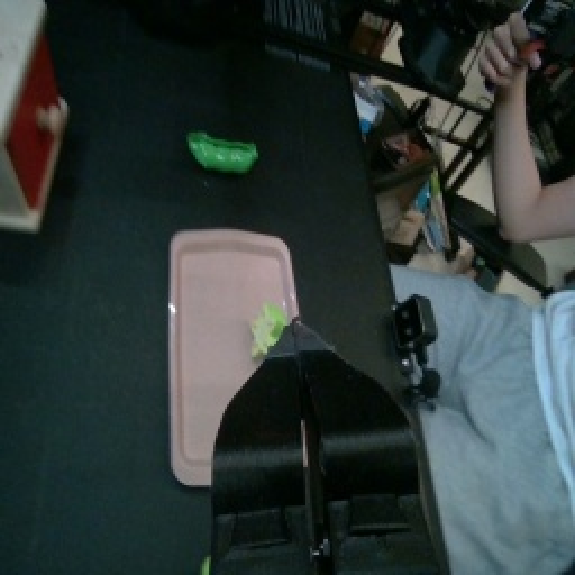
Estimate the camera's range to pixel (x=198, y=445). around 0.330 metres
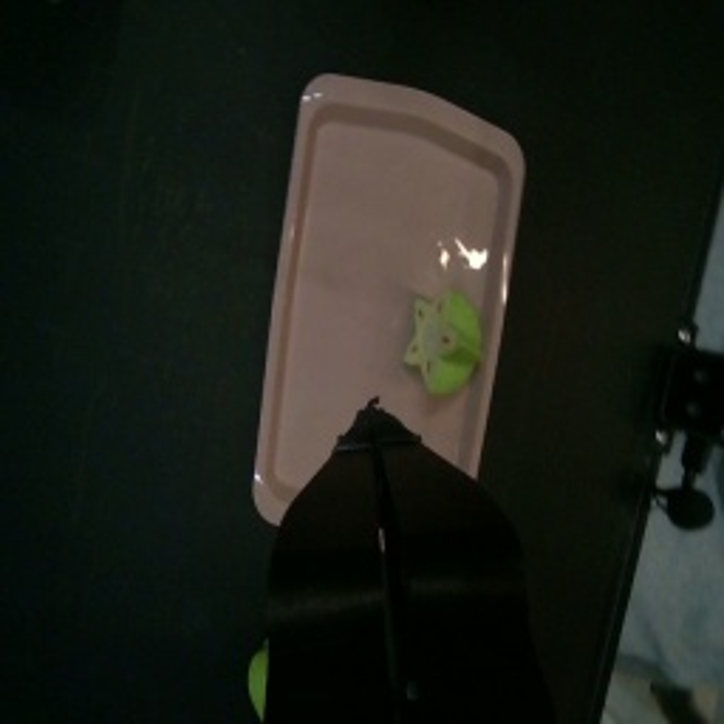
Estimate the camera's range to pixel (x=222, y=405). around 0.275 metres
